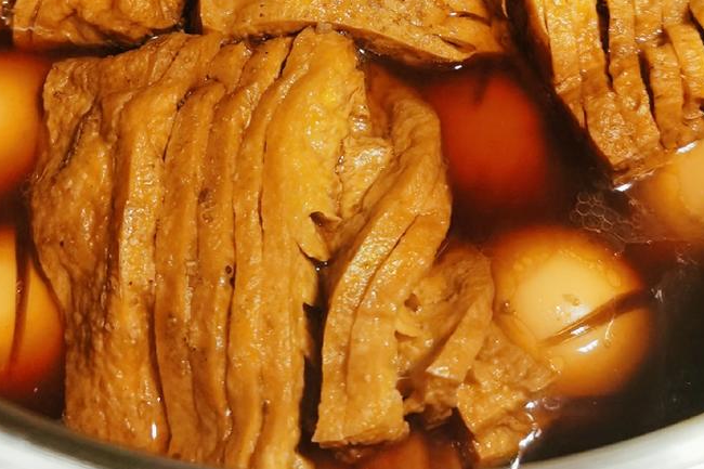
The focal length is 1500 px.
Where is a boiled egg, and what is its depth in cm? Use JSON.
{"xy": [573, 308], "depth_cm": 38.3}
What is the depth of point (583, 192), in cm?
40.9
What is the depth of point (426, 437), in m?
0.362
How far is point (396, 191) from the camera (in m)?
0.379
